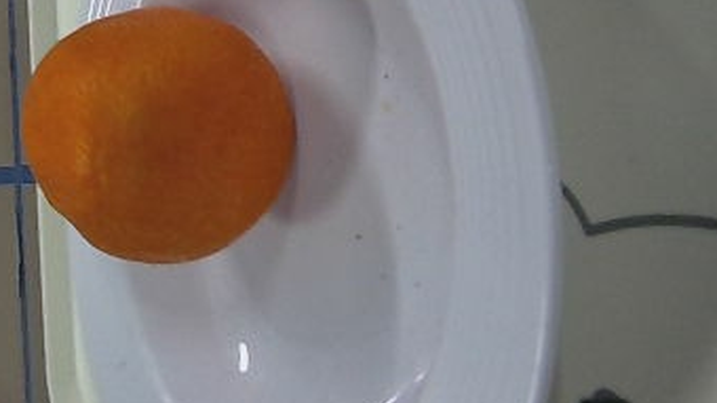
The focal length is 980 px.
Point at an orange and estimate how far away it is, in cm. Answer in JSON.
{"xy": [157, 110], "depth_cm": 25.7}
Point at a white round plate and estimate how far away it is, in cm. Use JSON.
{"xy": [321, 393], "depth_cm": 27.8}
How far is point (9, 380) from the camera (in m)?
0.52
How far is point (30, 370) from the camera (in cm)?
49.4
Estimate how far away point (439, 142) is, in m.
0.24
